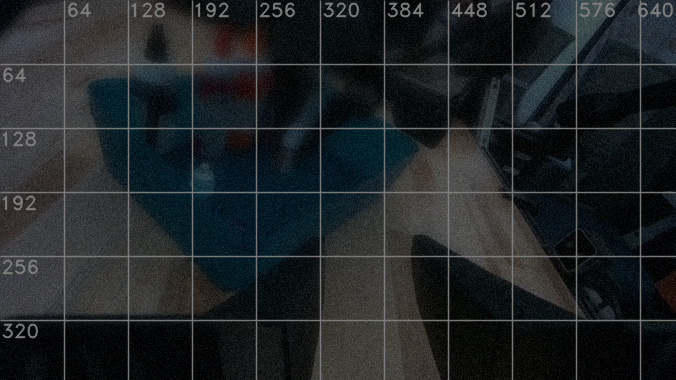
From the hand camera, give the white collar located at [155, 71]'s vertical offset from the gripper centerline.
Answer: 5.5 centimetres up
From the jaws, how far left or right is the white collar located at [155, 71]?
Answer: 14.2 centimetres to the left
